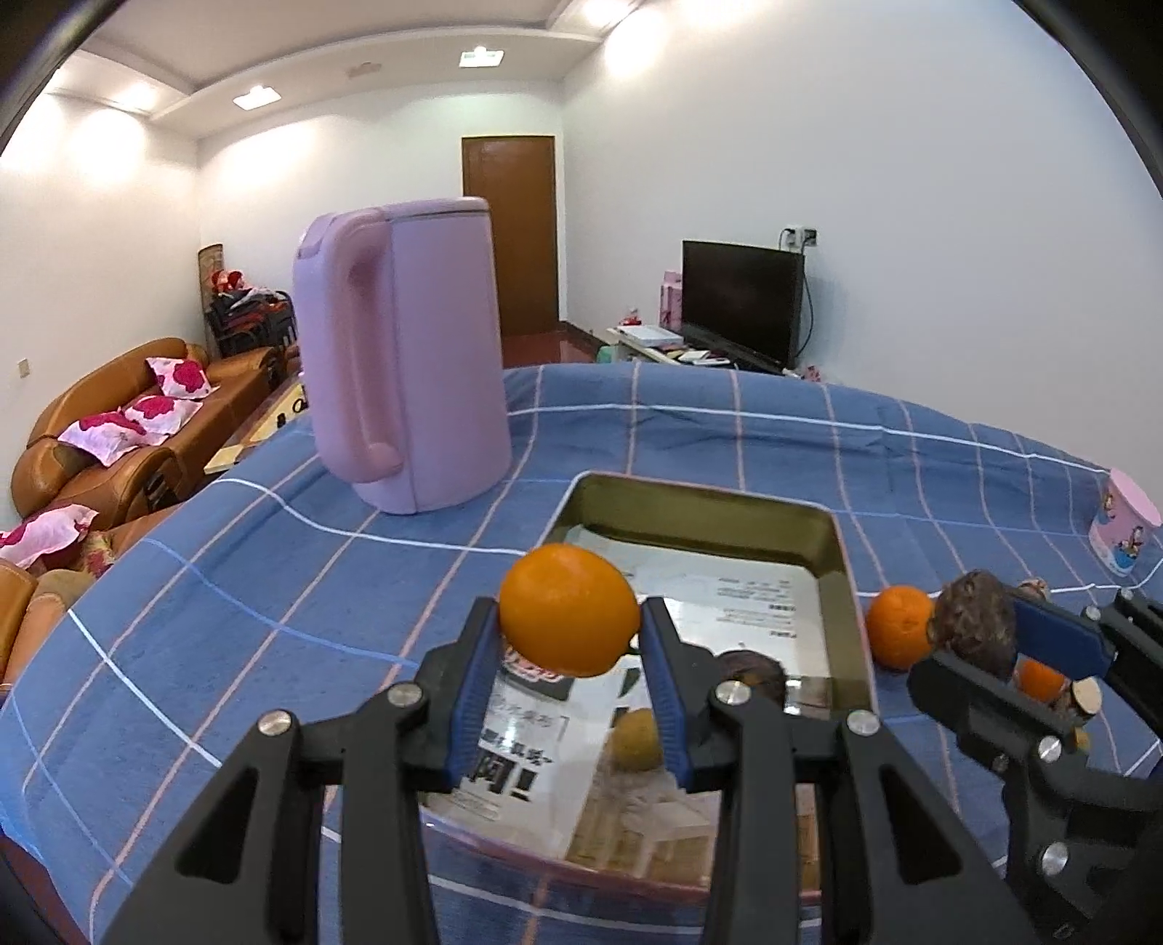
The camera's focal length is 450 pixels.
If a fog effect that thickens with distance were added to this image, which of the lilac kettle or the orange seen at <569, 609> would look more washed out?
The lilac kettle
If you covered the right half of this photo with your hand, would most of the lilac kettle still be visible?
Yes
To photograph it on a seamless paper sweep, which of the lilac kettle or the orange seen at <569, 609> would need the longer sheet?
The lilac kettle
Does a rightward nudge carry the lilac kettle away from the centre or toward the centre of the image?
Toward the centre
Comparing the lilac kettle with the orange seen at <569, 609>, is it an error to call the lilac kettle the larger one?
No
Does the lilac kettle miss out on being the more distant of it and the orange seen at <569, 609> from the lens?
No
